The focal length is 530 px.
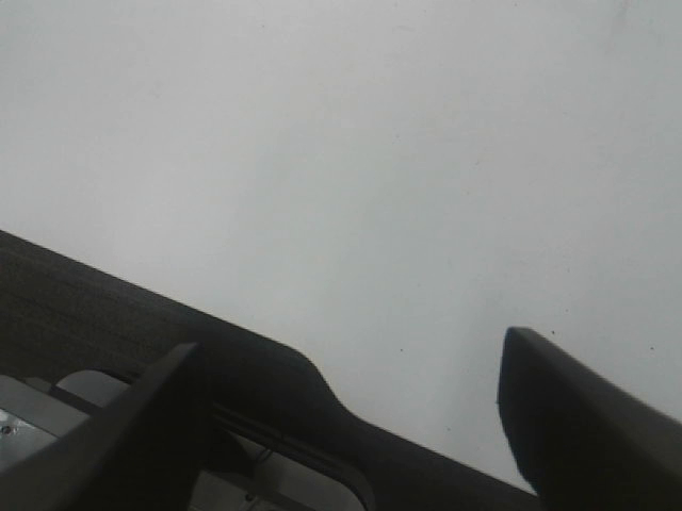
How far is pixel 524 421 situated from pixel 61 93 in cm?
42.5

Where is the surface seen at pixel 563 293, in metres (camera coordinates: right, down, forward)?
(0.139, 0.036, 0.335)

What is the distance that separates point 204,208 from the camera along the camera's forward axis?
37.9 centimetres

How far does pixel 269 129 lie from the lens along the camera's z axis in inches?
15.06

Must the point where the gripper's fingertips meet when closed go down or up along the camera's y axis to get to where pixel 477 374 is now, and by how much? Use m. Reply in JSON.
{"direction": "down", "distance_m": 0.054}

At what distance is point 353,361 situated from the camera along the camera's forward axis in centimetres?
34.2

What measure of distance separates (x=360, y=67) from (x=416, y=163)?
3.25 inches

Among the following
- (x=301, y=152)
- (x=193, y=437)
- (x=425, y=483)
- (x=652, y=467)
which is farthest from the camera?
(x=301, y=152)

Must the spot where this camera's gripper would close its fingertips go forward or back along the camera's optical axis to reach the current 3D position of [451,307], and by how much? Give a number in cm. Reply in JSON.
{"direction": "forward", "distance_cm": 22.1}

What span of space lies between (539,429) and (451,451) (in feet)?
0.81

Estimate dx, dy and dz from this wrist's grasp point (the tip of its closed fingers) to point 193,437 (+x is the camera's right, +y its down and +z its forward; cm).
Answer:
(-3.4, 1.4, 0.1)

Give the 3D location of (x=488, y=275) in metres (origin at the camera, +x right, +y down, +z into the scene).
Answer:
(0.095, 0.025, 0.343)

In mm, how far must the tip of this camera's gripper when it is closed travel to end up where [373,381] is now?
226

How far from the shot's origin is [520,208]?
0.35 meters

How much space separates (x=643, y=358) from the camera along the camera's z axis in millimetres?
321

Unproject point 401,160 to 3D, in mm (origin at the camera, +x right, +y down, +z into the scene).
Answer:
(41, -52, 366)

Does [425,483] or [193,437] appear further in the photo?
[425,483]

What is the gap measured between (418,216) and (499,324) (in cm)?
8.6

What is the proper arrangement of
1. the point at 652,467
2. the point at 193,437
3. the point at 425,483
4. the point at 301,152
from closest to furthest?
the point at 652,467 < the point at 193,437 < the point at 425,483 < the point at 301,152

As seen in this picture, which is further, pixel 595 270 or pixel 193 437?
pixel 595 270

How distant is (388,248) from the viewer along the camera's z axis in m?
0.35

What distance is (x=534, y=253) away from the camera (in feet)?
1.12

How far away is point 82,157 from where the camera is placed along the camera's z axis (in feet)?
1.31

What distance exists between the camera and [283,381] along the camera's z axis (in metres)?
0.35

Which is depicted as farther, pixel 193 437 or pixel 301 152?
pixel 301 152

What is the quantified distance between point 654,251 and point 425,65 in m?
0.19

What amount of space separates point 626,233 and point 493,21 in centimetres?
17.1
